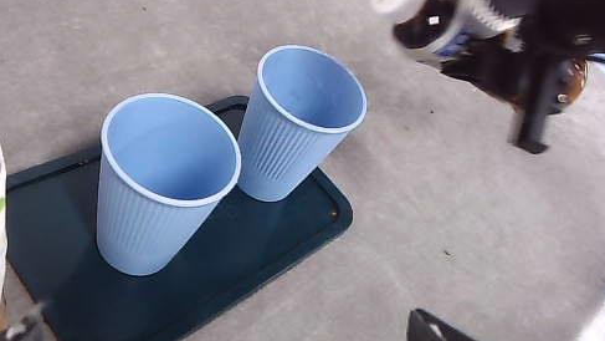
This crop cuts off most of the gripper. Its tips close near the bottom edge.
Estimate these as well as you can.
1. Vertically, in the tool's frame, how far is it from the tool tip's line to the held bottle at (441, 19)? Reply in plain English.
Should be 1.9 inches up.
2. Should the TCP slide left or right to align with the held bottle at (441, 19)? Reply in plain English.
Should be right.
3. Approach-axis distance from fingertips to the held bottle at (441, 19), please. Reply in plain English.
Roughly 11.5 inches.
